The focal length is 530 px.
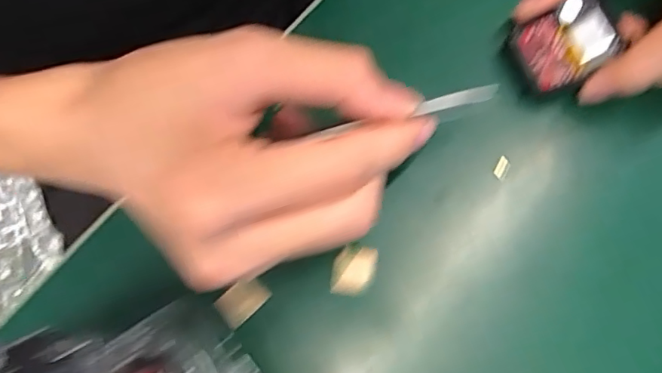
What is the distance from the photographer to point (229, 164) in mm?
173

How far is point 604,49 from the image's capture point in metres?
0.228

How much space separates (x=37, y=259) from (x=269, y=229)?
36.39 inches

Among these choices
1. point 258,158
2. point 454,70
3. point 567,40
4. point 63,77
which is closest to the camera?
point 258,158

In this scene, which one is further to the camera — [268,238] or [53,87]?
[53,87]

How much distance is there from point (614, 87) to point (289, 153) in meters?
0.141

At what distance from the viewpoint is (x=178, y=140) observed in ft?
0.587

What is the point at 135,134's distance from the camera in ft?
0.618

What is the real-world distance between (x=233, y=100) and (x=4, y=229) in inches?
38.15

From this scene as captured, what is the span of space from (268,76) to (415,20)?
11.5 centimetres

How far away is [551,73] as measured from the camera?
9.28 inches

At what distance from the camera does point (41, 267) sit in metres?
0.958

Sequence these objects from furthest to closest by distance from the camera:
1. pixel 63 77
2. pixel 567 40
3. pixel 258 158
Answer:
pixel 567 40
pixel 63 77
pixel 258 158

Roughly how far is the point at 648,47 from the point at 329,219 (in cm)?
14.1

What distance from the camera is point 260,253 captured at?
0.178 metres

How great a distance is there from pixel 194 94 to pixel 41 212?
0.928 metres

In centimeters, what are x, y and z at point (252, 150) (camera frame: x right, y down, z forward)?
(-2.5, -1.2, 17.5)

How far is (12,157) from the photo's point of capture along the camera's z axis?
23.6cm

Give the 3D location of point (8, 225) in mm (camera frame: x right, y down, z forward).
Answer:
(-575, 70, 982)

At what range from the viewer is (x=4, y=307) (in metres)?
0.966

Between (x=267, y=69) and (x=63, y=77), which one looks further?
(x=63, y=77)

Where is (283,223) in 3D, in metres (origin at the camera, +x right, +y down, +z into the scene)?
(-0.015, 0.012, 0.177)

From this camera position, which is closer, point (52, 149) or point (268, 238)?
point (268, 238)
